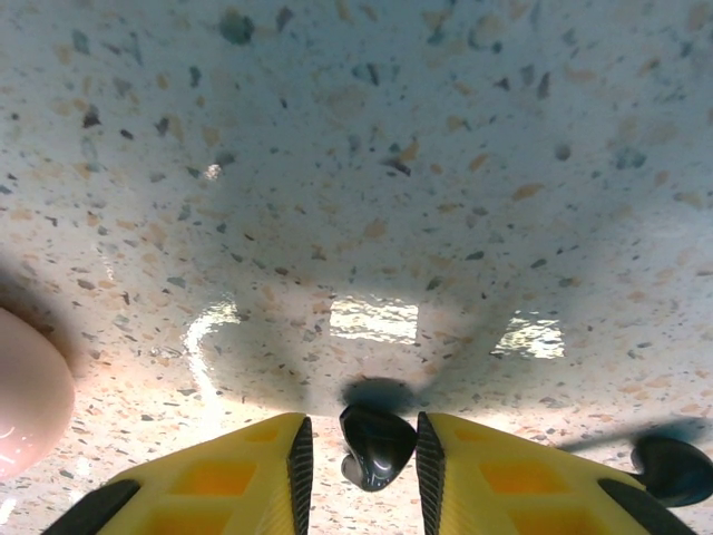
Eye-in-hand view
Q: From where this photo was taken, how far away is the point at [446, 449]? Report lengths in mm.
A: around 71 millimetres
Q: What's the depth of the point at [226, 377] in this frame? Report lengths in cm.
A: around 9.0 centimetres
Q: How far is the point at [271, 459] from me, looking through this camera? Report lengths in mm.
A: around 69 millimetres
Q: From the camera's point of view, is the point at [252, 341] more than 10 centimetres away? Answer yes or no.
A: no
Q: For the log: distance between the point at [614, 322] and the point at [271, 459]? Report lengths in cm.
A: around 6.2 centimetres
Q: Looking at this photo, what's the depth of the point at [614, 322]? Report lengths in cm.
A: around 7.5 centimetres
